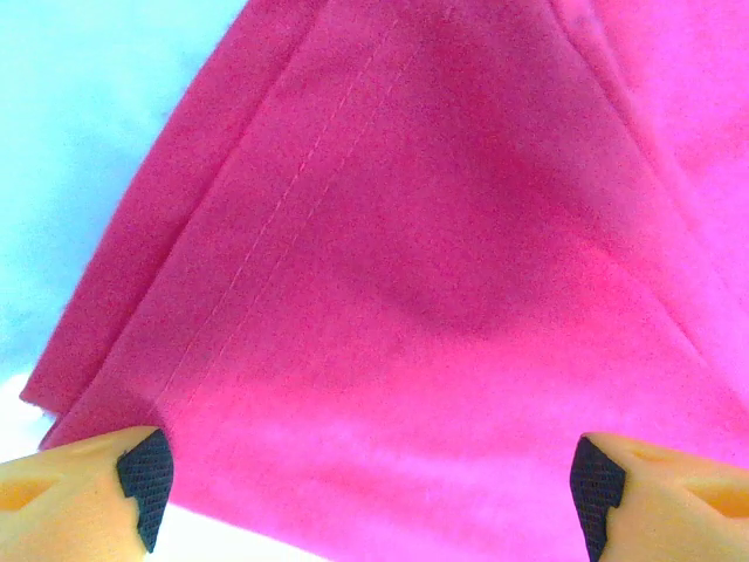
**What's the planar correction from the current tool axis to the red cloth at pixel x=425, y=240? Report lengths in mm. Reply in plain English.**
Aligning the claw with the red cloth at pixel x=425, y=240 in the gripper's frame takes 13 millimetres to the right and 33 millimetres up.

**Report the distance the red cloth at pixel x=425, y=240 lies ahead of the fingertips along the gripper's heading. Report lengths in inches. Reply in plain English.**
The fingertips would come level with the red cloth at pixel x=425, y=240 after a forward move of 1.3 inches.

